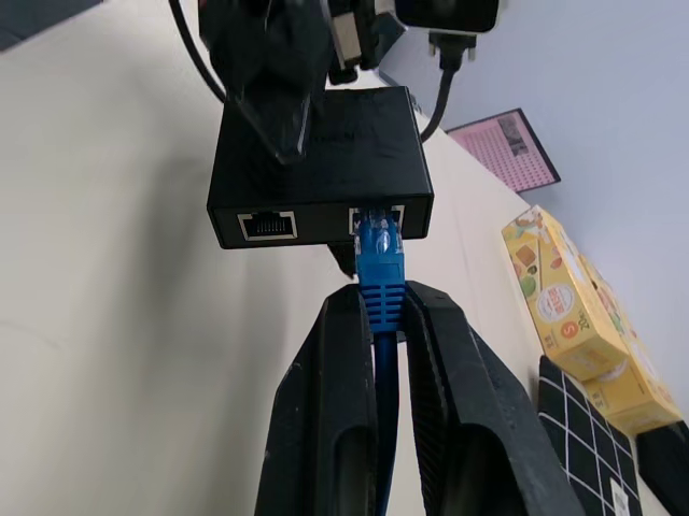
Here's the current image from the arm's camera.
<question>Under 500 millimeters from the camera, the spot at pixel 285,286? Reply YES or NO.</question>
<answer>YES</answer>
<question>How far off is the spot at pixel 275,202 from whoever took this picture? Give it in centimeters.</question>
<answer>around 12.5 centimeters</answer>
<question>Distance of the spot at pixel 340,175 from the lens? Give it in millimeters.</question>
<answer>around 130 millimeters</answer>
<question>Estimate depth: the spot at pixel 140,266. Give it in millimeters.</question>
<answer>around 197 millimeters</answer>
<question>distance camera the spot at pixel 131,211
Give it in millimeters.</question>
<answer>around 212 millimeters</answer>
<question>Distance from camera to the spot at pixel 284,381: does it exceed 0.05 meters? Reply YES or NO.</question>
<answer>YES</answer>
